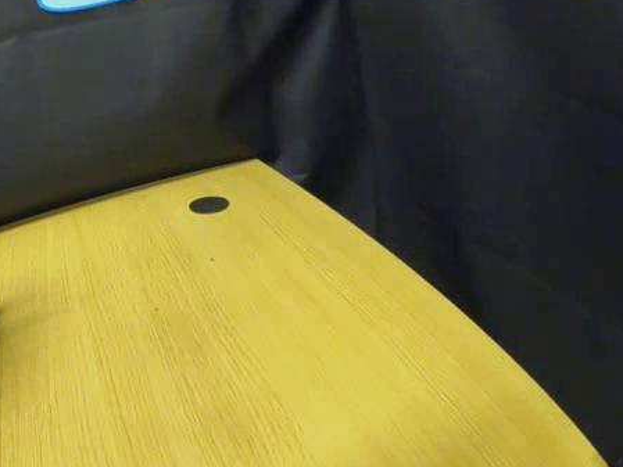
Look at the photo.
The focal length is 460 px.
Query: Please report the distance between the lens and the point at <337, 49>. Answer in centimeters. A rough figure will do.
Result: about 80 centimeters
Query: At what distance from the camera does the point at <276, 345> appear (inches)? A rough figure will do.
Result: about 15 inches
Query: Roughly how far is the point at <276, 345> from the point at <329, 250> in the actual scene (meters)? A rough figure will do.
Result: about 0.17 meters
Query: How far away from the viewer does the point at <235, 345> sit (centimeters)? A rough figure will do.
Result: about 38 centimeters
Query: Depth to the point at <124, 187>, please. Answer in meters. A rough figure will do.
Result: about 0.69 meters
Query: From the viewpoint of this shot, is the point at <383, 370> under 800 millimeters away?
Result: yep
